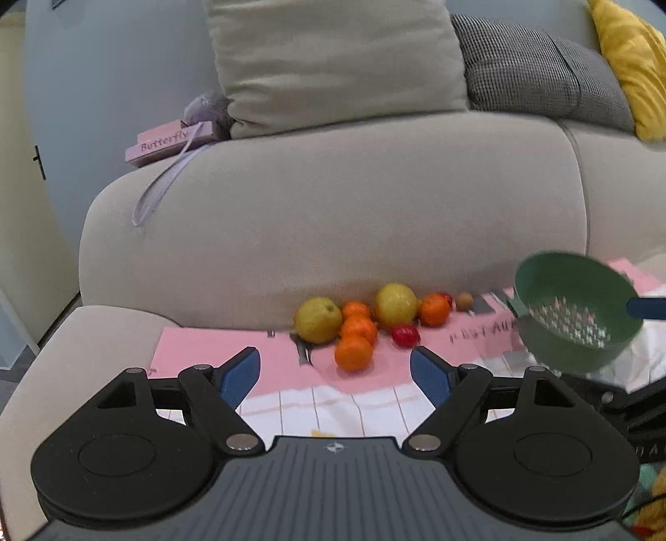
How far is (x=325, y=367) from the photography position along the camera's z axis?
1.227 feet

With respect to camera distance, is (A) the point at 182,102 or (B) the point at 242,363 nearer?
(B) the point at 242,363

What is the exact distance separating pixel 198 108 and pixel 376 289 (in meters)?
0.440

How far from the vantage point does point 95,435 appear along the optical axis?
0.050 meters

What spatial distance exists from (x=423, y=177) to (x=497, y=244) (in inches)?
6.19

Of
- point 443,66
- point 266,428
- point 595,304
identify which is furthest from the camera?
point 443,66

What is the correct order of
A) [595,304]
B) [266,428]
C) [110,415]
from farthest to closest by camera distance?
[595,304], [266,428], [110,415]

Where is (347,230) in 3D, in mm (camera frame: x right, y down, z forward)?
(15, -66, 435)

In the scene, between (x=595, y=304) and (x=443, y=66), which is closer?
(x=595, y=304)

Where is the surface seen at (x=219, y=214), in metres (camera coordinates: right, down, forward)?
(-0.171, -0.092, 0.429)

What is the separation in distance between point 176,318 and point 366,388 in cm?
33.6

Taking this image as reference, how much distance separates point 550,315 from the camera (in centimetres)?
37.7

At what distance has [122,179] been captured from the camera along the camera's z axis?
45.8 centimetres

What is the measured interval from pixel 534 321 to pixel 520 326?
0.042 m

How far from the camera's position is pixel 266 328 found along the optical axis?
1.544ft

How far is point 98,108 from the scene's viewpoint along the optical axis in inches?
19.95

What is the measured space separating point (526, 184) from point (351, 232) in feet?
0.986

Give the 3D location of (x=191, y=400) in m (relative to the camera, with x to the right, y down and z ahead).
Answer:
(-0.040, 0.034, 0.075)

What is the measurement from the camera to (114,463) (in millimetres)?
43

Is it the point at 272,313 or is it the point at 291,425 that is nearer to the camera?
the point at 291,425

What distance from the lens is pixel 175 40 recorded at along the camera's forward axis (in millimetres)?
449

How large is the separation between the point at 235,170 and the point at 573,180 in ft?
1.901

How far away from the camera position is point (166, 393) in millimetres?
84
